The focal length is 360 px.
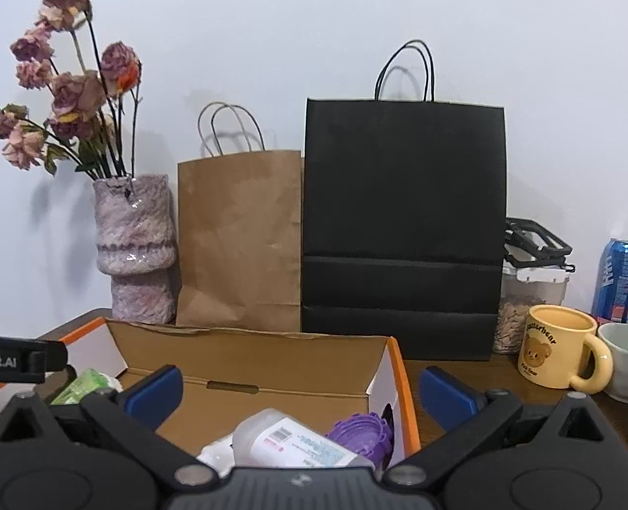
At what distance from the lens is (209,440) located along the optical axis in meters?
0.28

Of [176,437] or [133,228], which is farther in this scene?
[133,228]

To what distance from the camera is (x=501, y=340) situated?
43.4 cm

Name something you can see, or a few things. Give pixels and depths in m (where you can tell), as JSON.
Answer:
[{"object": "green bottle", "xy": [80, 385]}, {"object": "label", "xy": [296, 439], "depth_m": 0.190}, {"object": "yellow bear mug", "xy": [555, 353], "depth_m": 0.333}]

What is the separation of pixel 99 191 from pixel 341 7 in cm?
47.1

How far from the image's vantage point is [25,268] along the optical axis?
2.239 feet

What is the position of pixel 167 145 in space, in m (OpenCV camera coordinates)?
(-0.249, -0.192, 0.571)

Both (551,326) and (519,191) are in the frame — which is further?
(519,191)

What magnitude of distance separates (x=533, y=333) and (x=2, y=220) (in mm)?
1117

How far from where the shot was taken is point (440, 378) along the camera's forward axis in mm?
113

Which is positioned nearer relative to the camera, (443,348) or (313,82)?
(443,348)

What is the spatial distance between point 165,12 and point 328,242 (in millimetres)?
536

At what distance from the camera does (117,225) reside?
471 mm

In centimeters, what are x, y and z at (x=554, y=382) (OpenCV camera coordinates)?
(28.3, 14.1, 33.5)

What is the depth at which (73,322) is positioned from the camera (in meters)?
0.54

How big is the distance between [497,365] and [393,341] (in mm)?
193

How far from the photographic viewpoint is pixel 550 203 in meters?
0.49

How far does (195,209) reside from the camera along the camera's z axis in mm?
533
